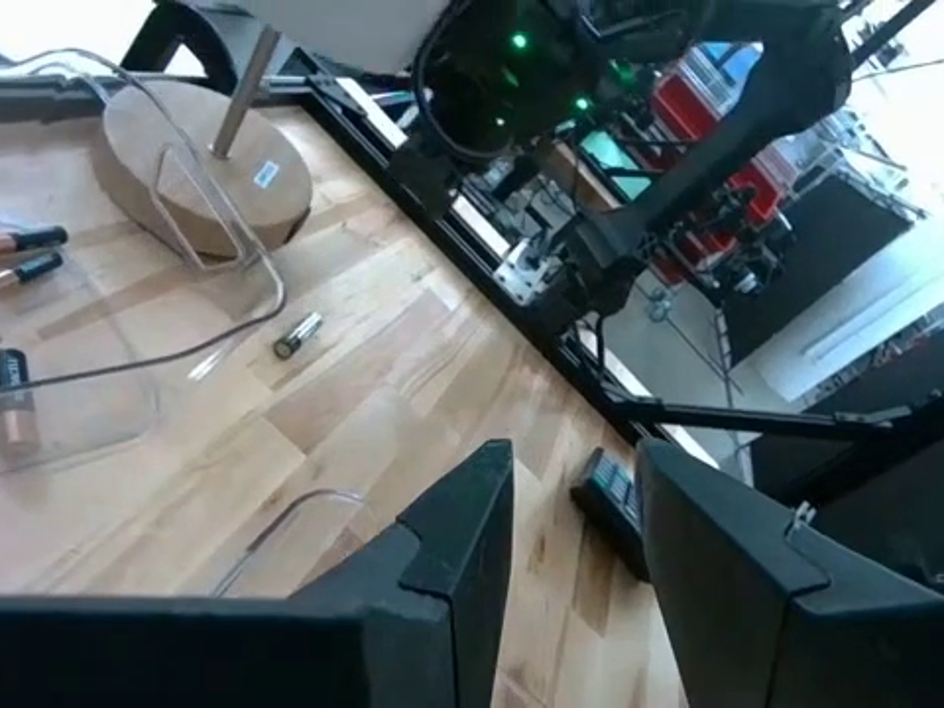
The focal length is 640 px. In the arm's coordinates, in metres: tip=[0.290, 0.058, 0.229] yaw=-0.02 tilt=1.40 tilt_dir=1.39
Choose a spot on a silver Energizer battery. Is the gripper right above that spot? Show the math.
Silver Energizer battery: pixel (288, 345)
Where the gripper would land: below the image
Offset right in the image ≈ -0.023 m
Offset up in the image ≈ 0.293 m
Image right, in the arm's axes = (cos(yaw), sin(yaw)) = (cos(-0.02), sin(-0.02)) = (1.000, -0.020)
Image up, in the arm's axes = (-sin(yaw), cos(yaw)) = (0.020, 1.000)
Move = offset right * image right + offset up * image up = -0.023 * (1.000, -0.020) + 0.293 * (0.020, 1.000) = (-0.017, 0.293) m
Goal = tip + move = (0.290, 0.058) + (-0.017, 0.293) = (0.273, 0.351) m
Distance to move = sqrt((-0.017)^2 + 0.293^2) = 0.293 m
Lined up (within 0.02 m)? 0.293 >= 0.02, so no
